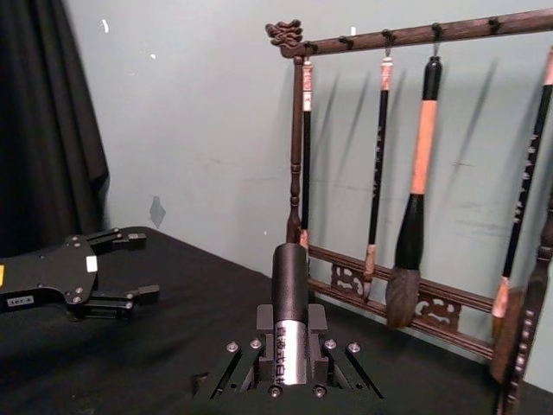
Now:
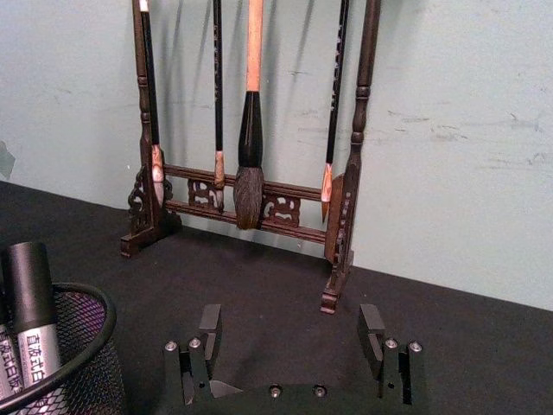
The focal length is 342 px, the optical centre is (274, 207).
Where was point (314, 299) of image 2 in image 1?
out of view
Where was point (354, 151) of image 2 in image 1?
[541, 267]
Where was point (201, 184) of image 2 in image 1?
[346, 270]
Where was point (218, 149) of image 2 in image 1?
[371, 242]
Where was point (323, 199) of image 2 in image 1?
[495, 313]
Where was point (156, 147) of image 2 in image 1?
[305, 231]
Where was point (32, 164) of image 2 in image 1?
[179, 218]
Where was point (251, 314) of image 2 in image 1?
out of view
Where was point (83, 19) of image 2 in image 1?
[238, 102]
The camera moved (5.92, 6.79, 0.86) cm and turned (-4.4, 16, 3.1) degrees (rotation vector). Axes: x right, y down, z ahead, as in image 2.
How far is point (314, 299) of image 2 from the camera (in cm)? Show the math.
Same point in image 1: out of view, so can't triangulate
Depth by eye ≈ 34.6 cm
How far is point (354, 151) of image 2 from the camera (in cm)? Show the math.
Same point in image 1: (541, 267)
Lens distortion: small
Corrected for the turn = (541, 267) rotated by (4.4, -16, -3.1) degrees = (412, 223)
Disparity in y = 223 - 151 = 72 px
Pixels from centre = 223 - 207 = 16 px
Depth = (focal length · move down - pixels from centre · move ahead) / disparity = (342 · 6.79 - 16 · 0.86) / 72 = (2322.18 - 13.76) / 72 = 2308.42 / 72 = 32.1 cm
